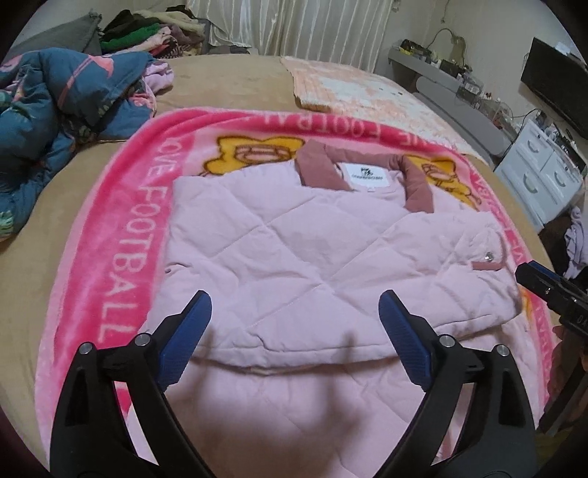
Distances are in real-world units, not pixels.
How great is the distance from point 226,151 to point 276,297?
0.994 ft

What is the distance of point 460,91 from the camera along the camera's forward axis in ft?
4.440

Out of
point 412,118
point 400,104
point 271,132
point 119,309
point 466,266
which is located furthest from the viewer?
point 400,104

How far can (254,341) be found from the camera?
0.141 m

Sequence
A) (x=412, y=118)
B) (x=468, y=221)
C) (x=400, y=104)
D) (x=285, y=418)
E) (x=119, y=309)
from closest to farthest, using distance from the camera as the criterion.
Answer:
(x=285, y=418) < (x=119, y=309) < (x=468, y=221) < (x=412, y=118) < (x=400, y=104)

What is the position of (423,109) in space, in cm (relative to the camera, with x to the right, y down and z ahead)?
(62.7, -60.2, 84.1)

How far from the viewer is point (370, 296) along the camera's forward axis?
166 mm

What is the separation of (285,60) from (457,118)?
4.437 ft

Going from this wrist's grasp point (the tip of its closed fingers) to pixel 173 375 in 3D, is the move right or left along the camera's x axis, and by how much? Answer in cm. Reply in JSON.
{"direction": "left", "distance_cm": 4.5}

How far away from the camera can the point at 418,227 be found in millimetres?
220

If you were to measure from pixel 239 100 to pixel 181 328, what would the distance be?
0.640m

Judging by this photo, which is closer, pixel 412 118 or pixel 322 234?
pixel 322 234

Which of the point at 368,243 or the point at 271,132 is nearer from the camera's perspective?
the point at 368,243

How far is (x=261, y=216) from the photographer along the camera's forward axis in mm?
208

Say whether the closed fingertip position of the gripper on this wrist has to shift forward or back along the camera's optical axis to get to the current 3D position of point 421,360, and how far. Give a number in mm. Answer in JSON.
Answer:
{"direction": "back", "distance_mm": 68}

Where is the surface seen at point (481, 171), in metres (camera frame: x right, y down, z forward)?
(0.651, -0.218, 0.559)

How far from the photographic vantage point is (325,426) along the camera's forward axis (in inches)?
5.35

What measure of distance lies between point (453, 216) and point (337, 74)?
3.377ft

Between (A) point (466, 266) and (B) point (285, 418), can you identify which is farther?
(A) point (466, 266)

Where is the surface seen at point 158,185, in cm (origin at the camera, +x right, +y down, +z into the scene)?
(-21.0, -7.6, 30.2)

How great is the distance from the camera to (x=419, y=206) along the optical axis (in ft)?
1.009

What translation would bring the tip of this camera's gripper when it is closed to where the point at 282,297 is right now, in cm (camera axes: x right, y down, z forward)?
(-0.8, 1.2, 3.2)

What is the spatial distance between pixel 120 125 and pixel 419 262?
63.5cm

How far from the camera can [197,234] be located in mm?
189

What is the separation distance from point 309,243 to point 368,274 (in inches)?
2.26

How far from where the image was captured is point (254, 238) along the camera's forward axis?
0.194 m

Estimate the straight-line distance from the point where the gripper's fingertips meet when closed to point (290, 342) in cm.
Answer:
4.0
